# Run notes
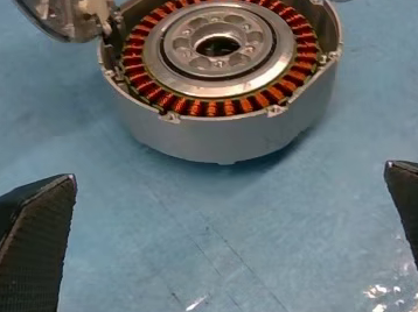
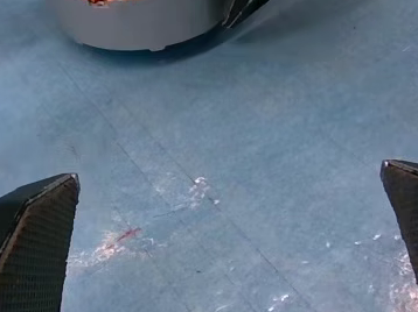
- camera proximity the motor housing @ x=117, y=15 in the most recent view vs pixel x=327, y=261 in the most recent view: pixel x=327, y=261 in the most recent view
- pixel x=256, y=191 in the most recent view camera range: 6.0 inches
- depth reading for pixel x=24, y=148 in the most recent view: 6.8 inches
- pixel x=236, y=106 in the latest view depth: 6.9 inches
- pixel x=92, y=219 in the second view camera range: 6.0 inches
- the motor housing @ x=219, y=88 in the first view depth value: 7.0 inches
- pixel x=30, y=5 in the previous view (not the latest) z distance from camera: 6.1 inches
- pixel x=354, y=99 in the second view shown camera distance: 6.8 inches
